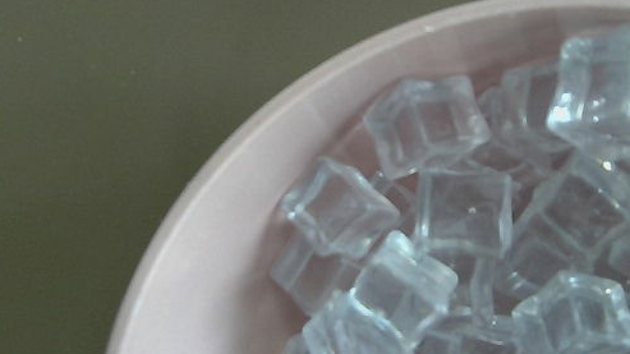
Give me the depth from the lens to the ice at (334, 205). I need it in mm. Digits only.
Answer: 167
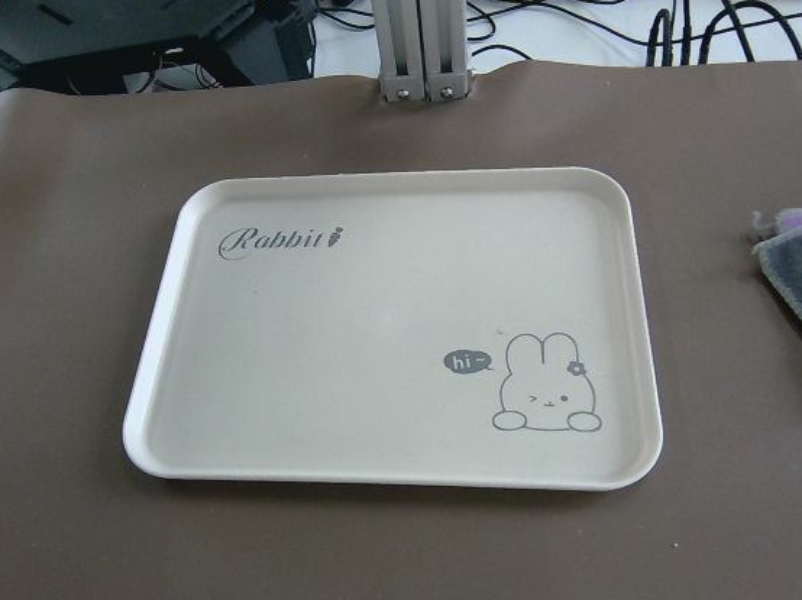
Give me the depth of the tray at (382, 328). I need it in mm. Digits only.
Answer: 423
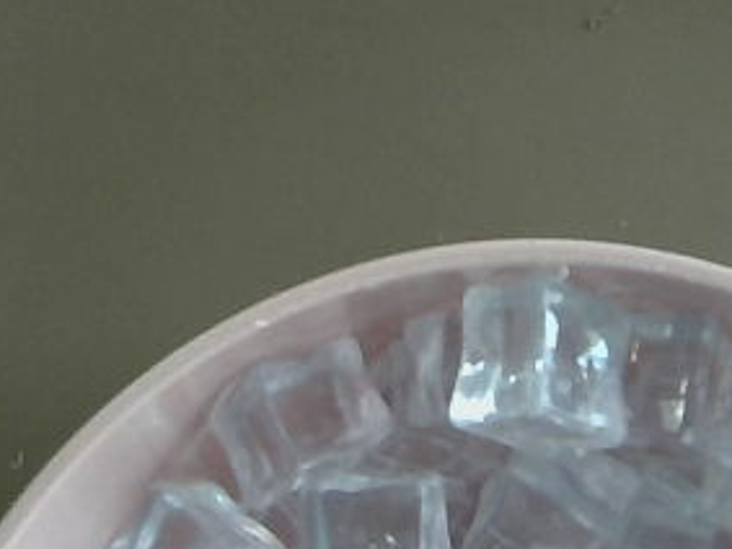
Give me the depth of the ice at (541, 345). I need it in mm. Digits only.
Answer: 191
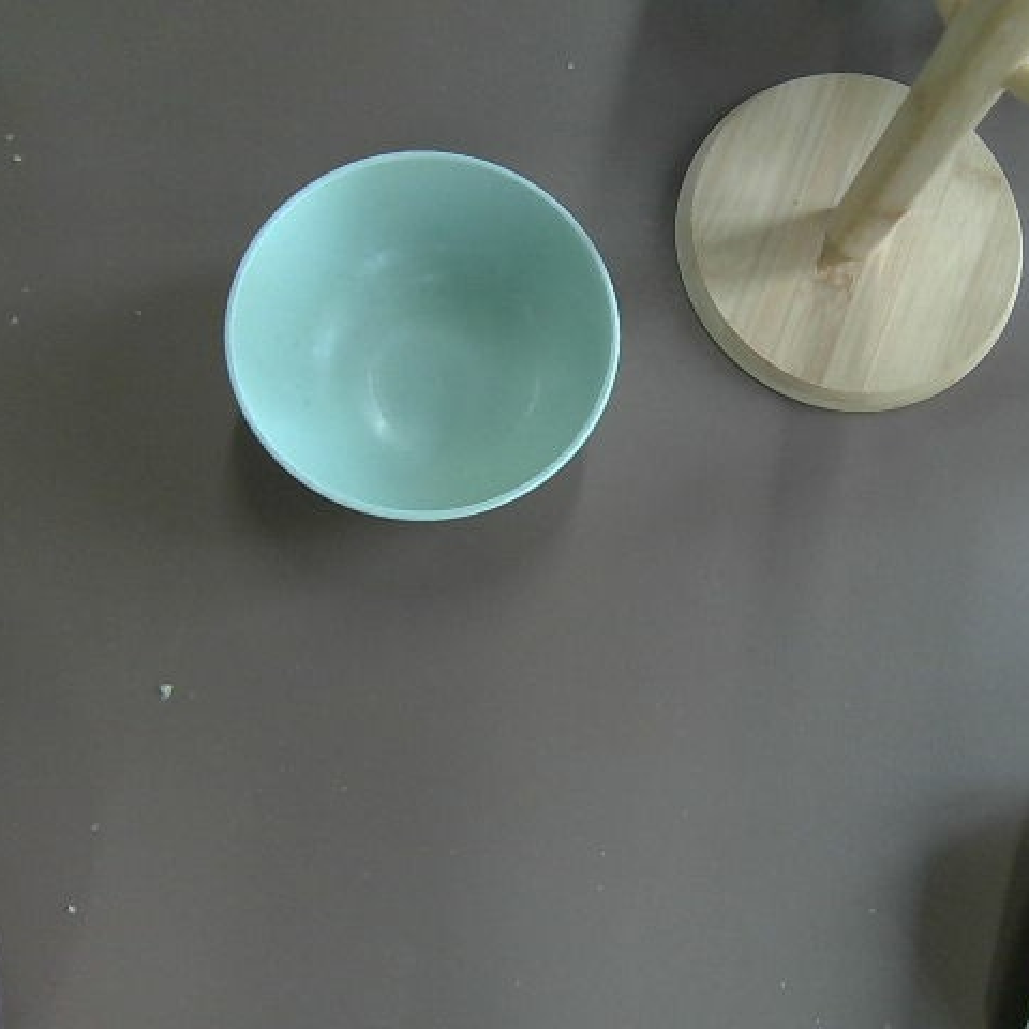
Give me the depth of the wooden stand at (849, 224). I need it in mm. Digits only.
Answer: 393
